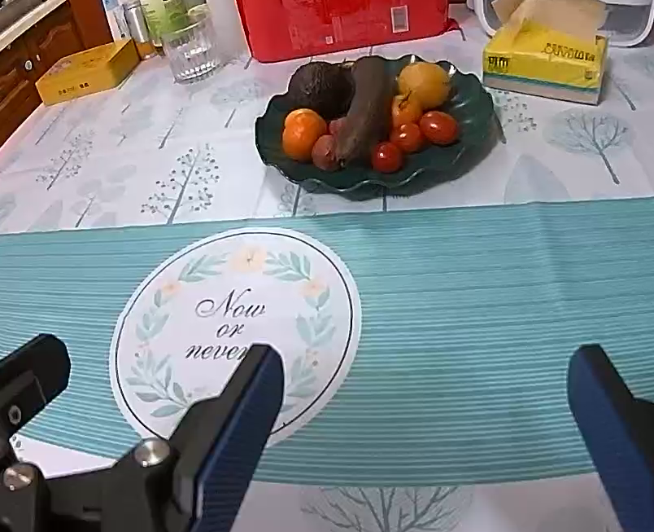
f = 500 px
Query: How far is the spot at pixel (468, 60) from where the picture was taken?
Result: Somewhere near 22.7 in.
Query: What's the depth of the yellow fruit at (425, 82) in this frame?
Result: Roughly 18.4 in from the viewpoint.
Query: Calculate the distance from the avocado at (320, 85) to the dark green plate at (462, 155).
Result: I'd say 6.5 in.
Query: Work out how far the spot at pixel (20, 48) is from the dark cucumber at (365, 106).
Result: They're about 66.7 in apart.
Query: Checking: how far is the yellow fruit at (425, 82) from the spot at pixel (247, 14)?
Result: My estimate is 11.6 in.
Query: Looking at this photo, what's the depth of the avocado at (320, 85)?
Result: I'd say 19.3 in.
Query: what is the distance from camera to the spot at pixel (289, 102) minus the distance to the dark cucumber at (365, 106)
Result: 3.6 in.
